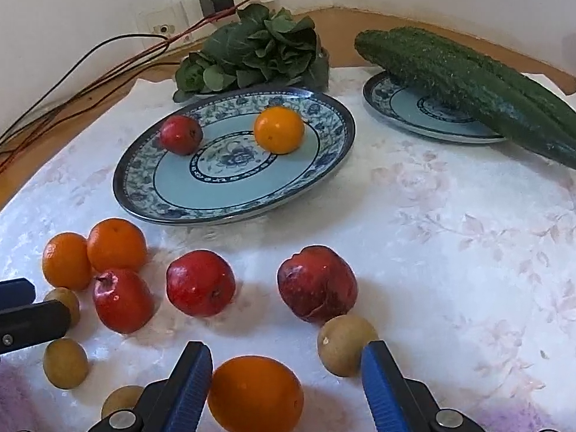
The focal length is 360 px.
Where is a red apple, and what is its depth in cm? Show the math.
Location: (200, 282)
Edge pixels: (166, 283), (235, 283)
Size in pixels = 235 - 166 = 69 px
True size ≈ 3.1 cm
Depth = focal length · true size / size in pixels = 360 · 3.1 / 69 = 16.2 cm
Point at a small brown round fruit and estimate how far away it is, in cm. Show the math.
Location: (345, 335)
Edge pixels: (327, 370), (359, 316)
Size in pixels = √((359 - 327)² + (370 - 316)²) = 63 px
True size ≈ 2.4 cm
Depth = focal length · true size / size in pixels = 360 · 2.4 / 63 = 13.7 cm
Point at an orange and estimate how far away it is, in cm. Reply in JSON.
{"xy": [256, 396], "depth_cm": 11.3}
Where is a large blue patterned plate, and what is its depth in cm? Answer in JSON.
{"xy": [230, 180], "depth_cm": 23.4}
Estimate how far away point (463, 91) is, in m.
0.212
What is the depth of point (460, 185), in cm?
20.5
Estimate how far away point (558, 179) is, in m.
0.197
